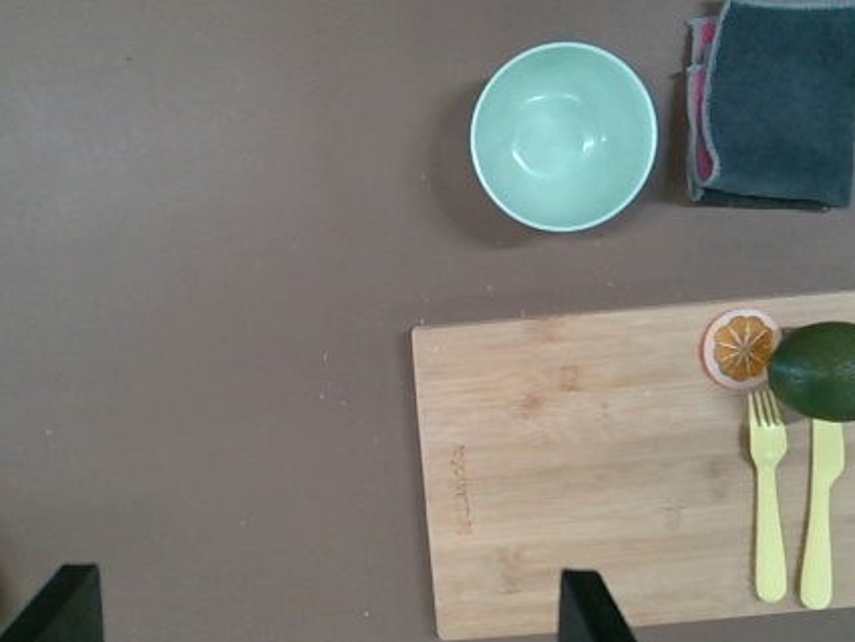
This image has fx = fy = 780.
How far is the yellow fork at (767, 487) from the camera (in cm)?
59.0
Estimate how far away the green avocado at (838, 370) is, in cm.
51.2
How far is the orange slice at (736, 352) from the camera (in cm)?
54.3
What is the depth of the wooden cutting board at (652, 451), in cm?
59.0
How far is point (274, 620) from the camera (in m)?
0.596
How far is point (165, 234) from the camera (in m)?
0.564
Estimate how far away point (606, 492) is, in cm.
56.7
